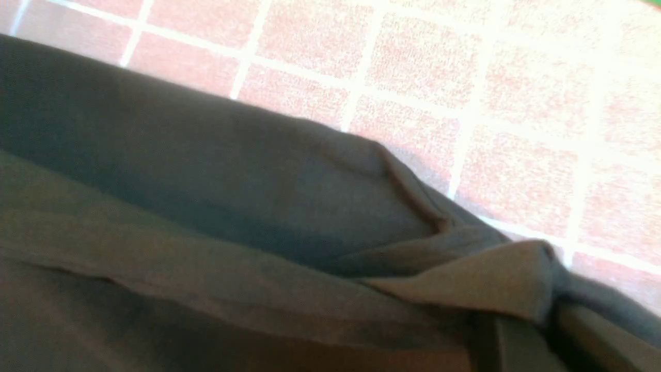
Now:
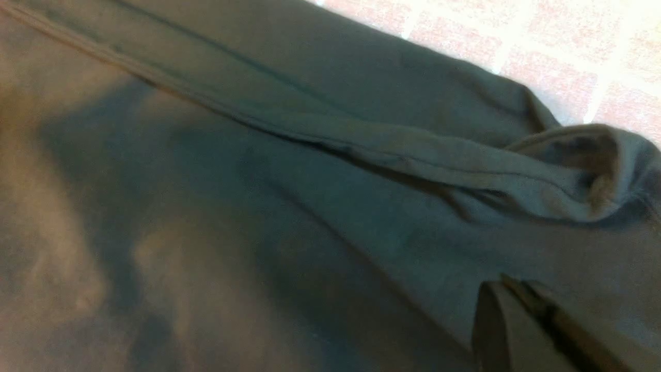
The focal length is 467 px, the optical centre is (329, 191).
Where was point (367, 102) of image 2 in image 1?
[193, 180]
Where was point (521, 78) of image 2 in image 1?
[374, 133]
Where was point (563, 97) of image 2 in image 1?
[425, 150]
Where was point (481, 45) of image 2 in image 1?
[324, 99]
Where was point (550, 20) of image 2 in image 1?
[398, 64]
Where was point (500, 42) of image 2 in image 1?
[345, 94]
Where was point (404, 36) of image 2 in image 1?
[232, 96]
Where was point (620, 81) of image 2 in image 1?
[484, 125]
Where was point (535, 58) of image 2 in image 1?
[387, 108]
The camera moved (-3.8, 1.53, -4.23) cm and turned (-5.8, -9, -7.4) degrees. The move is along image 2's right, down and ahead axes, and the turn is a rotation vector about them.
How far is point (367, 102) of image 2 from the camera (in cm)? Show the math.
In image 1: (193, 180)
Lens distortion: small
With the camera's turn undone = (193, 180) rotated by (5.8, 9, 7.4) degrees = (274, 121)
Shift in x = 274 − 367 = -93 px
Pixels from centre = 274 − 329 = -55 px
Depth = (focal length × move right − pixels from centre × move ahead) ÷ shift = (467 × (-3.8) − (-55) × (-4.23)) ÷ (-93) = (-1774.6 − 232.65) ÷ (-93) = -2007.25 ÷ (-93) = 21.6 cm
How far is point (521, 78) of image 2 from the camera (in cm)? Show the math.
In image 1: (374, 133)
Lens distortion: small
With the camera's turn undone = (374, 133) rotated by (5.8, 9, 7.4) degrees = (462, 93)
Shift in x = 462 − 521 = -59 px
Pixels from centre = 462 − 329 = 133 px
Depth = (focal length × move right − pixels from centre × move ahead) ÷ shift = (467 × (-3.8) − 133 × (-4.23)) ÷ (-59) = (-1774.6 − (-562.59)) ÷ (-59) = -1212.01 ÷ (-59) = 20.5 cm
